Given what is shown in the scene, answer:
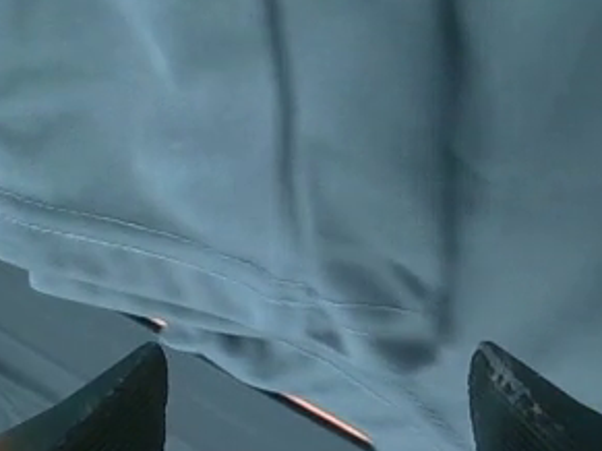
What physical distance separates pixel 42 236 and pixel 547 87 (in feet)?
0.469

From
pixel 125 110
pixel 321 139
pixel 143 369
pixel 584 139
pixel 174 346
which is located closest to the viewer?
pixel 143 369

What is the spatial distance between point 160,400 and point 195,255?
0.233 feet

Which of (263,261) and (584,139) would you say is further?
(263,261)

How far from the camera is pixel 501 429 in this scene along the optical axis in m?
0.126

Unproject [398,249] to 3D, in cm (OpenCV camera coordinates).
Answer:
(2.2, 0.5, 17.9)

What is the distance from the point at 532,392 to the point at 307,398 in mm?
111

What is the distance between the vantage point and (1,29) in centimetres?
20.0

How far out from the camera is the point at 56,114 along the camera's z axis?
0.682 feet

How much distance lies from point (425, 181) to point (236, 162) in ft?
0.151

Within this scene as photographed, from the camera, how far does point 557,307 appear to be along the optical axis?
173 millimetres

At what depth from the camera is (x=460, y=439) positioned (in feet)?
0.654

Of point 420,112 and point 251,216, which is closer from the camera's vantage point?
point 420,112

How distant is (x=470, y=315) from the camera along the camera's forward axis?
184 mm

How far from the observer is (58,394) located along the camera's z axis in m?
0.283

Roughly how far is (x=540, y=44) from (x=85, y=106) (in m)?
0.113

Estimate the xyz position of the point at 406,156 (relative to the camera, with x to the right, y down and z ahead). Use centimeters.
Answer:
(2.2, -1.4, 17.0)

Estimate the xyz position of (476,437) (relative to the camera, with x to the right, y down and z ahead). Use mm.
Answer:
(33, 40, 150)

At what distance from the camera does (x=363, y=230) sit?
181 millimetres

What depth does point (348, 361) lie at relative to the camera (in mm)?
196

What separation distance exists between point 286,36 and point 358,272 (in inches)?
2.16

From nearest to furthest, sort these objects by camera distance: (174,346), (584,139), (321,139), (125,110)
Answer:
(584,139) → (321,139) → (125,110) → (174,346)
